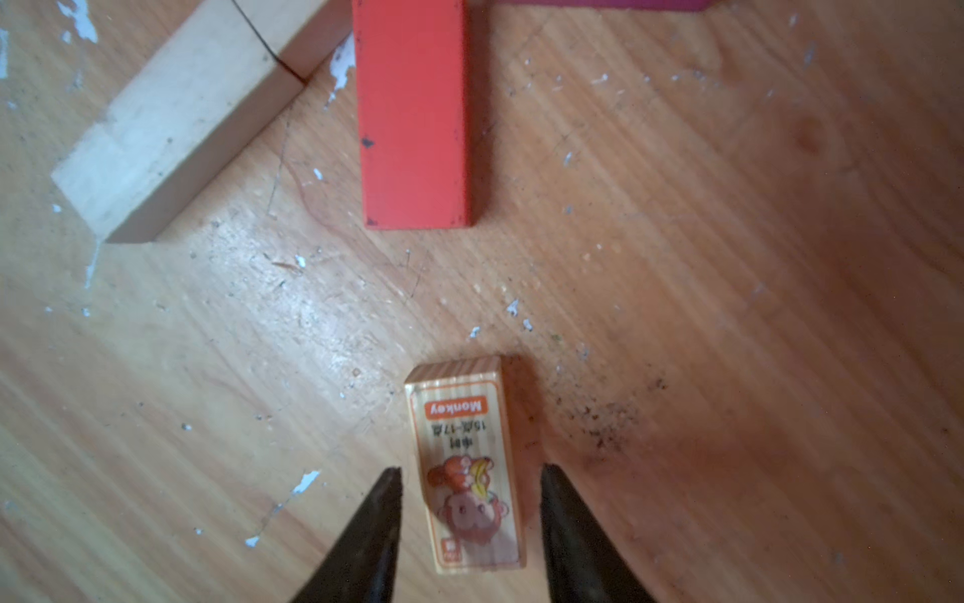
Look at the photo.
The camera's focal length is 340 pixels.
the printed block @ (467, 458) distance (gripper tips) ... 0.8cm.
